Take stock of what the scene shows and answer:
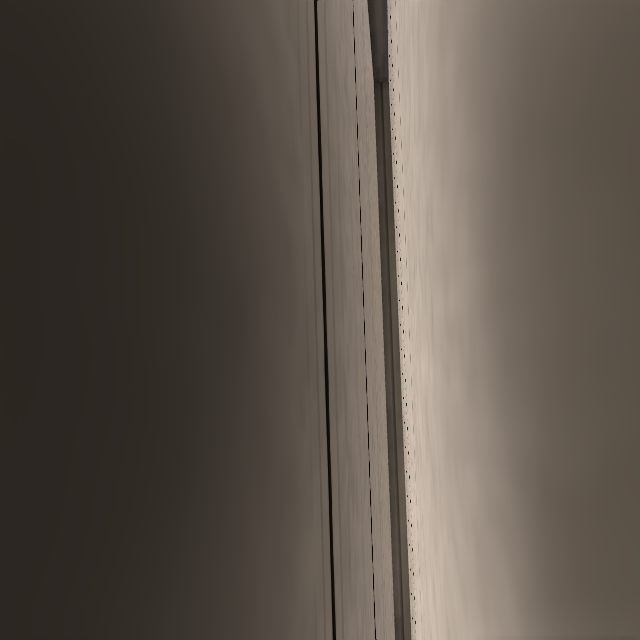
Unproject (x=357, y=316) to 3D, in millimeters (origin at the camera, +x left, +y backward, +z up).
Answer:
(-56, -579, 5)

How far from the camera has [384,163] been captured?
2051 millimetres

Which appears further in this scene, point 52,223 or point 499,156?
point 499,156

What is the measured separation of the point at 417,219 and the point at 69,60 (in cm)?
36.0

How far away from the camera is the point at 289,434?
0.189m

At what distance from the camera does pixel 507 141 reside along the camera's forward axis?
9.2 centimetres

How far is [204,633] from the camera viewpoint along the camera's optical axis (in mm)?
102

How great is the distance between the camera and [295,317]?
21.0 cm

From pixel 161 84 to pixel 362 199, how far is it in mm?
741

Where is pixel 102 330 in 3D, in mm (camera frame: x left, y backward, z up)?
(39, -70, -2)

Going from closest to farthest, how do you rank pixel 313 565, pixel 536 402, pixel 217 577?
pixel 536 402
pixel 217 577
pixel 313 565

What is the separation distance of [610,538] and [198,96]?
0.434 ft

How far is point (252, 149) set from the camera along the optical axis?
153 mm

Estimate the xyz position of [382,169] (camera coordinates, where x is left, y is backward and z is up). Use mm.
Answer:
(-330, -2052, 795)

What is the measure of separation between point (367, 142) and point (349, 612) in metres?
1.087

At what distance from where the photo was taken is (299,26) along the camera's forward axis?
0.250 meters

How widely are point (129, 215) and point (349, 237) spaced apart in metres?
0.446

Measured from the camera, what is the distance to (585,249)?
0.057 m

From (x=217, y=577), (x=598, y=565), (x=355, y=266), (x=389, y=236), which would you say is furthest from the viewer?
(x=389, y=236)

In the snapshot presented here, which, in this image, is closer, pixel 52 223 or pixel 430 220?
pixel 52 223

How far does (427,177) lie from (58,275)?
0.264 metres

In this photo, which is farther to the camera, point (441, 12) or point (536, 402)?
point (441, 12)

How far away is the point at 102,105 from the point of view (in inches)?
2.86
